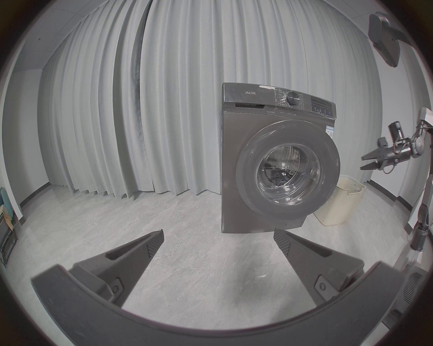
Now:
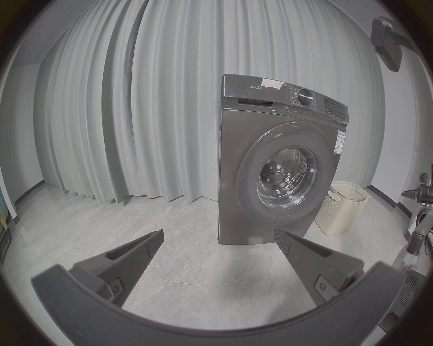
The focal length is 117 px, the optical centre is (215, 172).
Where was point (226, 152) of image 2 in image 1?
[227, 148]
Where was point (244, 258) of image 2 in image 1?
[246, 245]
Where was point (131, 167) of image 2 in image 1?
[139, 166]
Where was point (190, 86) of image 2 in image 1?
[193, 90]
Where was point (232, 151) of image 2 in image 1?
[232, 146]
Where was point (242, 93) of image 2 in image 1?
[239, 98]
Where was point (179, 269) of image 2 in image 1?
[186, 256]
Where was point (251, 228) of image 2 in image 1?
[252, 216]
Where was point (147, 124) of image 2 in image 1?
[155, 126]
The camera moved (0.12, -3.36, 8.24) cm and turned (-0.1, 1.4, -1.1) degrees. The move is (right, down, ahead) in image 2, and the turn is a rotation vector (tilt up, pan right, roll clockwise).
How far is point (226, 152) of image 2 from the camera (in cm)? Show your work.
Match in image 1: (227, 148)
Lens distortion: small
Corrected for the turn = (227, 148) rotated by (0.1, -1.4, 1.1) degrees = (225, 148)
Shift in y = 148 - 152 = -4 px, too small to triangulate
Depth by eye ≈ 41.8 cm
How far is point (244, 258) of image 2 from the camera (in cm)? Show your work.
Match in image 1: (246, 245)
Lens distortion: too large to triangulate
Depth by eye ≈ 57.3 cm
